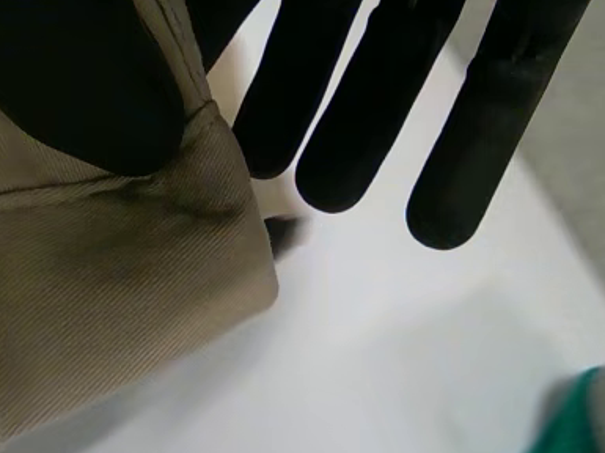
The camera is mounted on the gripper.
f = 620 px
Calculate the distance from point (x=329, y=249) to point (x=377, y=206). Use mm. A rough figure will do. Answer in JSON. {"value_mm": 69}
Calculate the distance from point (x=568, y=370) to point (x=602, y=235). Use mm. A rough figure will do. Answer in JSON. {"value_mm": 218}
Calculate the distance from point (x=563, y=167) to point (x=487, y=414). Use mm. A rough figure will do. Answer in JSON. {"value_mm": 361}
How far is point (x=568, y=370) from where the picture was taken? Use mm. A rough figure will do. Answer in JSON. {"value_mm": 462}
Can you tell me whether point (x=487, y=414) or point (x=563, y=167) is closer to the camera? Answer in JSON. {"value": "point (x=487, y=414)"}
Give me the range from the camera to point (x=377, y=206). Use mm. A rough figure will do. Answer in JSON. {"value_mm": 370}
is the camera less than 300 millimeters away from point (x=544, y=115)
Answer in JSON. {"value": false}
